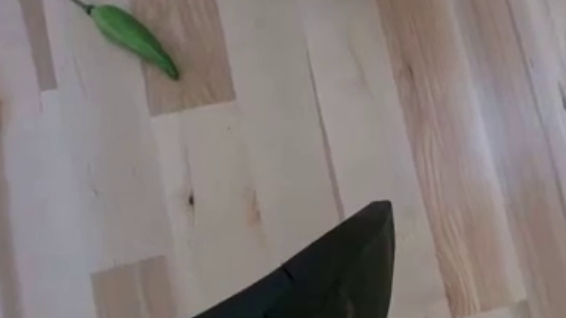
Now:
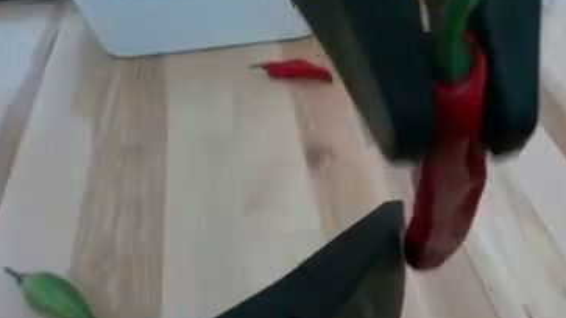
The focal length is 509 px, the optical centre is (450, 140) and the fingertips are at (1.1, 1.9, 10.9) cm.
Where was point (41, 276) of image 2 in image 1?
[107, 9]
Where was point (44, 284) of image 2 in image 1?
[112, 20]
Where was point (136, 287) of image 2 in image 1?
[197, 22]
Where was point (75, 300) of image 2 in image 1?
[146, 39]
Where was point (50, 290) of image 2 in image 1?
[120, 28]
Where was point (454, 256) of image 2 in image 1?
[502, 24]
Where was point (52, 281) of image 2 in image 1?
[118, 16]
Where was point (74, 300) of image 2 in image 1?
[145, 39]
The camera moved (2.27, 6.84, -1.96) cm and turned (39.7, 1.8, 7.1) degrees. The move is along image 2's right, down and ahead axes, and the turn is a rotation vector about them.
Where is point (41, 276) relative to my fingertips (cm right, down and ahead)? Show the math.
Same point in image 1: (107, 9)
Lens distortion: small
With the camera's turn undone = (107, 9) rotated by (-39.7, -1.8, -7.1) degrees = (54, 435)
Shift in y = 435 - 276 = 159 px
Pixels from centre = 435 - 140 = 295 px
Depth = (focal length × move down - pixels from centre × move ahead) / shift = (509 × 6.84 - 295 × (-1.96)) / 159 = (3481.56 - (-578.2)) / 159 = 4059.76 / 159 = 25.5 cm
Right of the camera ≈ -20.8 cm
Down from the camera ≈ 6.9 cm
Offset = (right, down, depth) - fingertips = (-20.8, 6.9, 25.5) - (1.1, 1.9, 10.9) = (-21.9, 5.0, 14.6) cm
Between the fingers? no
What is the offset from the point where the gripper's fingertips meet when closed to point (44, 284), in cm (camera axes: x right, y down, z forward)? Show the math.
Same point in image 1: (112, 20)
Lens distortion: small
With the camera's turn undone = (112, 20) rotated by (-39.7, -1.8, -7.1) degrees = (56, 448)
Shift in y = 448 - 284 = 164 px
Pixels from centre = 448 - 140 = 308 px
Depth = (focal length × move down - pixels from centre × move ahead) / shift = (509 × 6.84 - 308 × (-1.96)) / 164 = (3481.56 - (-603.68)) / 164 = 4085.24 / 164 = 24.9 cm
Right of the camera ≈ -20.2 cm
Down from the camera ≈ 7.2 cm
Offset = (right, down, depth) - fingertips = (-20.2, 7.2, 24.9) - (1.1, 1.9, 10.9) = (-21.3, 5.3, 14.0) cm
Between the fingers? no
